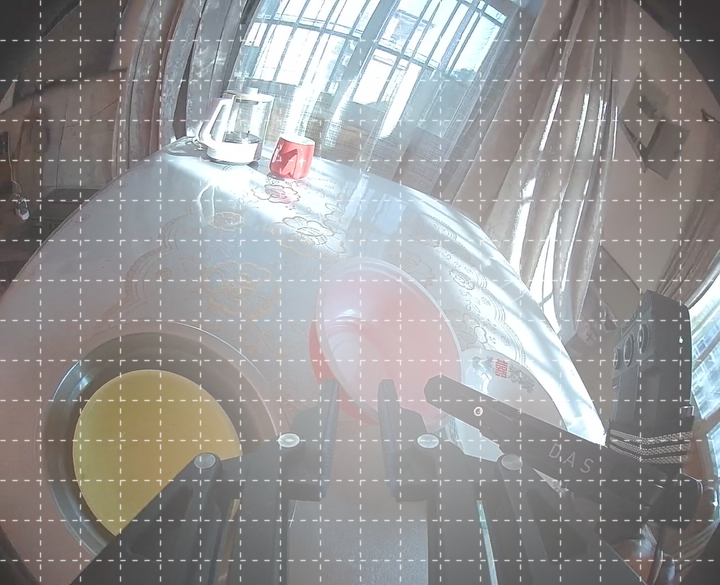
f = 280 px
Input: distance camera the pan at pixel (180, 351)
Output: 6.3 inches
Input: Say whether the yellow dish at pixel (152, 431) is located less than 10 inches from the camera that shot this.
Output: Yes
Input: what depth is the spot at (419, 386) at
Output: 7.4 inches
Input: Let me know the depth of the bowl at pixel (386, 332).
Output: 8.1 inches
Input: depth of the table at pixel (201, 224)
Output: 12.9 inches
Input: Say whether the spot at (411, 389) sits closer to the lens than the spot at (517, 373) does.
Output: Yes
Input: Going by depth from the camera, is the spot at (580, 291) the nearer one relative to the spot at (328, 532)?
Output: No
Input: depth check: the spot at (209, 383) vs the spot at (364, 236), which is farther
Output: The spot at (364, 236)
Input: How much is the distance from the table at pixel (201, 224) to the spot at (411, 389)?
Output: 13.5 inches
